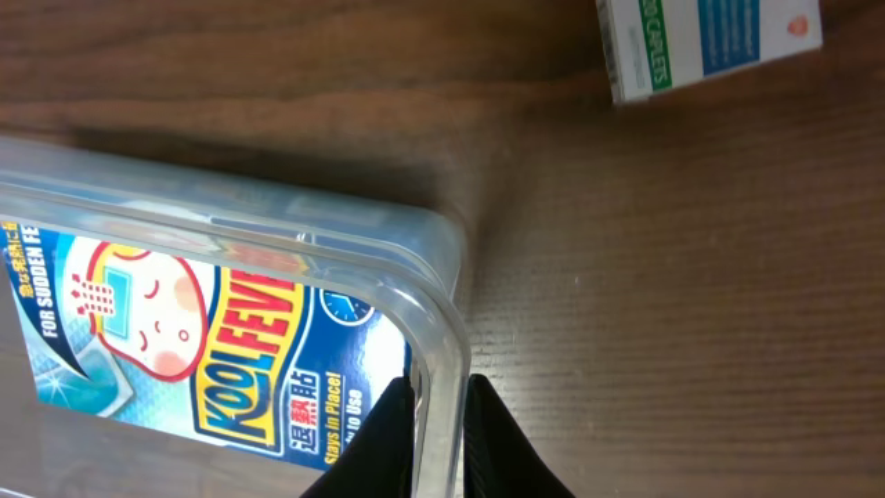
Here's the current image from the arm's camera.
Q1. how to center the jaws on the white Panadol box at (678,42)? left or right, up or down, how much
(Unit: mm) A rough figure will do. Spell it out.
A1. sixty-five millimetres to the right, seventy-two millimetres up

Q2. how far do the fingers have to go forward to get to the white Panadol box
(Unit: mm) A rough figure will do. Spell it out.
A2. sixty-two millimetres

